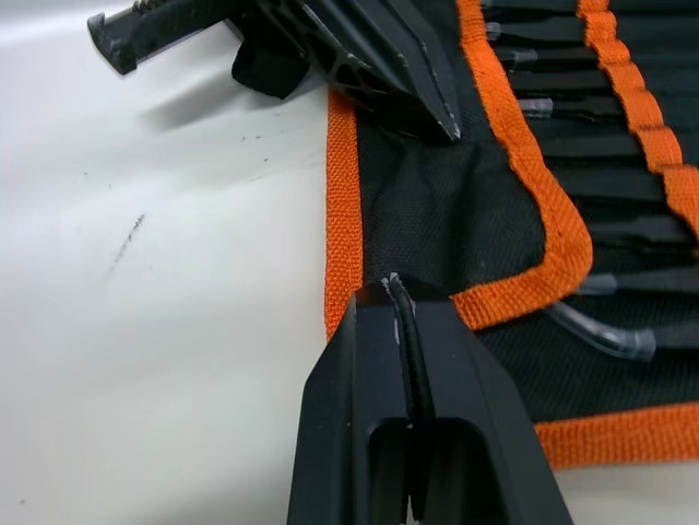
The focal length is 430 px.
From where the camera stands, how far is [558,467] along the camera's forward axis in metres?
0.082

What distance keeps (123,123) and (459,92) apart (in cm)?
11.0

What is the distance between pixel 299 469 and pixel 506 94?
0.404ft

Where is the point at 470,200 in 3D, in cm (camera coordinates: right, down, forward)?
(3.2, -1.6, 11.4)

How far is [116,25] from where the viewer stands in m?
0.109

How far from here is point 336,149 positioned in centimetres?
12.2

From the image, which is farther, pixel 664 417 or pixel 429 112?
pixel 429 112

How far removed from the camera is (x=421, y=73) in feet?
0.374

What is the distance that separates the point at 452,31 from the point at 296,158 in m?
0.071

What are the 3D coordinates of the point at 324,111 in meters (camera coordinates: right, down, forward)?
(-0.008, -0.047, 0.135)

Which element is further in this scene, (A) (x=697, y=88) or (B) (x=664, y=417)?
(A) (x=697, y=88)

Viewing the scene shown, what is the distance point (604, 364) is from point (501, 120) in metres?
0.074

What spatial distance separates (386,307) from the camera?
0.078 metres

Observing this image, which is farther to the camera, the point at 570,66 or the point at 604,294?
the point at 570,66

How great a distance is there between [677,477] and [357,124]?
11.0 centimetres

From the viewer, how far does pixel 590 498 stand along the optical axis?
7.6cm

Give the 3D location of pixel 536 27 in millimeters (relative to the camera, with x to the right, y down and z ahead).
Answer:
(63, -78, 142)

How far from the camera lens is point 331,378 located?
0.065m

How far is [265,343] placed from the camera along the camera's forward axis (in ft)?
0.325

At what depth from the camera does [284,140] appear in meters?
0.130

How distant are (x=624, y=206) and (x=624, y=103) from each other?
0.037m
